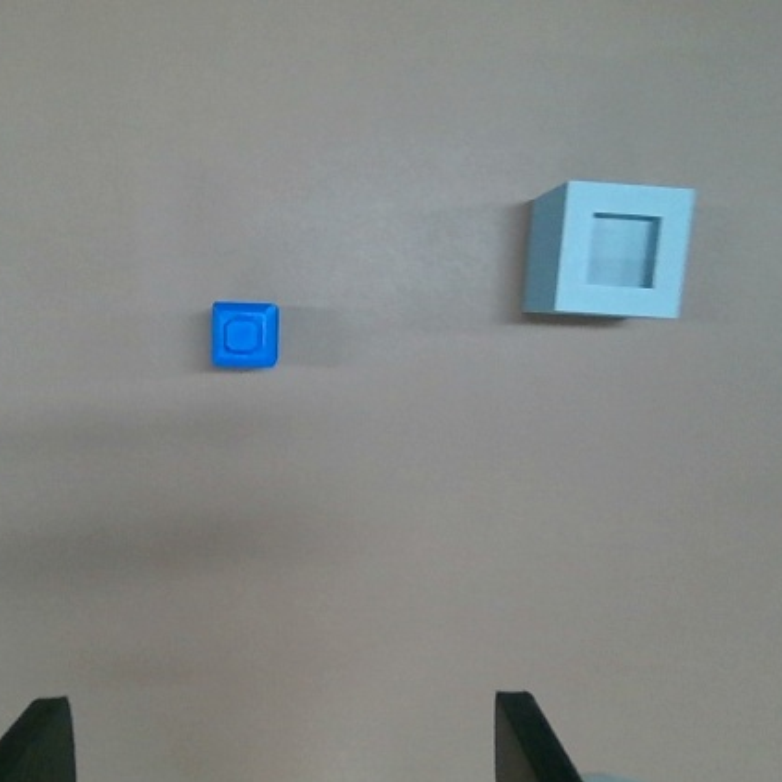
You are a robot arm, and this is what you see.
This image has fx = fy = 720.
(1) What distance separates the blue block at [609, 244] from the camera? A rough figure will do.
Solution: Its depth is about 51 cm.
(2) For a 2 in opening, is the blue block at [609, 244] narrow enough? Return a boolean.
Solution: false
